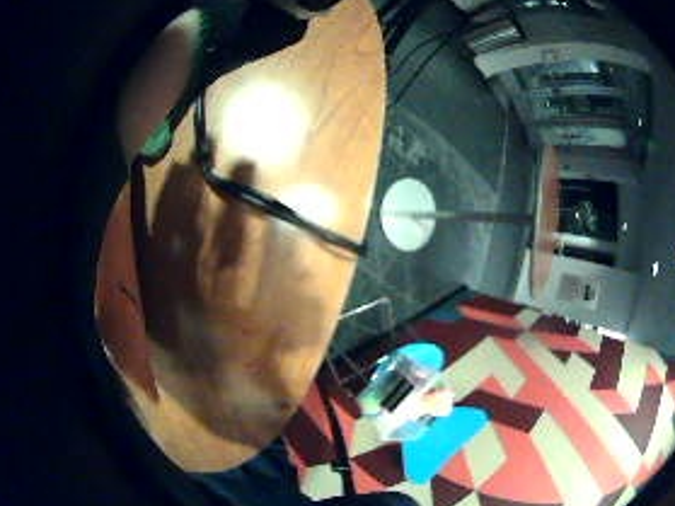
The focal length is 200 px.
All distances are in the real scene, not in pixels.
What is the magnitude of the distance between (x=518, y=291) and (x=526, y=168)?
1802 mm

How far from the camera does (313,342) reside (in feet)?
0.473

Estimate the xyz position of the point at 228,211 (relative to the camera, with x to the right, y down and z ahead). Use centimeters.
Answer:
(-6.8, -2.3, 11.0)

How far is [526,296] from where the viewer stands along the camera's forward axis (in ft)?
5.771

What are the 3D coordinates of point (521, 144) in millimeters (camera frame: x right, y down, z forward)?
(2458, -1561, 1605)

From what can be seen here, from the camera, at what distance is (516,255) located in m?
1.753

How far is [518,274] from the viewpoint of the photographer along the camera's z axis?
1.788 meters

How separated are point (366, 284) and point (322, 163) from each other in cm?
116.8

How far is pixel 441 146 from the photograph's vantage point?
1.227 m

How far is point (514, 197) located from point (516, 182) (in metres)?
0.245

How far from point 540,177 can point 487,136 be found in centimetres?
192.5

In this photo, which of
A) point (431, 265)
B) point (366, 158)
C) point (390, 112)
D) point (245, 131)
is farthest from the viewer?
point (431, 265)

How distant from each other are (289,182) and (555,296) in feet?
10.396

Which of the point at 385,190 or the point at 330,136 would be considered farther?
the point at 385,190

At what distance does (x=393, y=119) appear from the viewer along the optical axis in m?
1.085

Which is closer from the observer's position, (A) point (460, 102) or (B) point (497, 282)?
(A) point (460, 102)

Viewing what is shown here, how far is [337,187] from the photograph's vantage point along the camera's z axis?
5.21 inches

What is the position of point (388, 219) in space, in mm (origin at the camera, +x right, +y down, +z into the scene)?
(315, -214, 1205)

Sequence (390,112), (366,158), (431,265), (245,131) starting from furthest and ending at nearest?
(431,265), (390,112), (366,158), (245,131)

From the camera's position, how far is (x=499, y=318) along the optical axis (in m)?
0.967

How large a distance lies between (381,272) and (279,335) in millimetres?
1174

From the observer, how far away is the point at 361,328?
1.262 m
